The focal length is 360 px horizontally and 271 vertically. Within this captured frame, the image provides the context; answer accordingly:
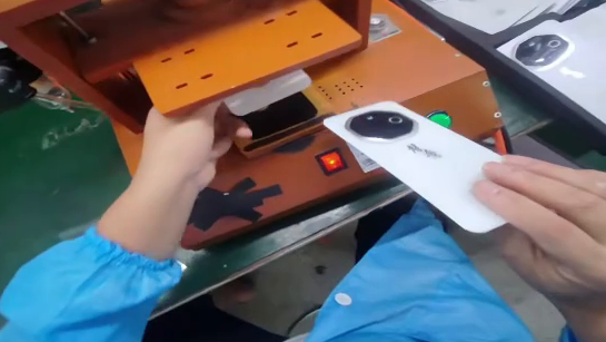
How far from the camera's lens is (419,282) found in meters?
0.516

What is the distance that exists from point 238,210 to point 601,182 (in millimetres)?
273

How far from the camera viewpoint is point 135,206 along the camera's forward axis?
0.810 ft

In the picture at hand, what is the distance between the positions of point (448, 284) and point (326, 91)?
39.2 centimetres

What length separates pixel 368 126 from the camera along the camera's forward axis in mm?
302

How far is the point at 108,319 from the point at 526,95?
1.694ft

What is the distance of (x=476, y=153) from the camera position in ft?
0.891

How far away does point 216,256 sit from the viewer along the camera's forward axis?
0.403 metres

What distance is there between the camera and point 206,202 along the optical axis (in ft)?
1.140

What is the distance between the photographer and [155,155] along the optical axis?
24.8 cm

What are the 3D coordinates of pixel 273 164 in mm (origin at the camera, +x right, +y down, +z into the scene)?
(-31, -9, 346)

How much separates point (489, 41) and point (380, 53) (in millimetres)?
177

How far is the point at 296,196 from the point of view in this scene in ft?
1.205

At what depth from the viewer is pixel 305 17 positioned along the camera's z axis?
0.866 ft

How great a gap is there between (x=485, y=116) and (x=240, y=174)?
0.264m

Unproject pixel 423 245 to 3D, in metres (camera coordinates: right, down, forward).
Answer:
(0.176, 0.145, 0.574)

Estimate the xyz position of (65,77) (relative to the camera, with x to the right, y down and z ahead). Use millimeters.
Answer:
(-184, -96, 250)
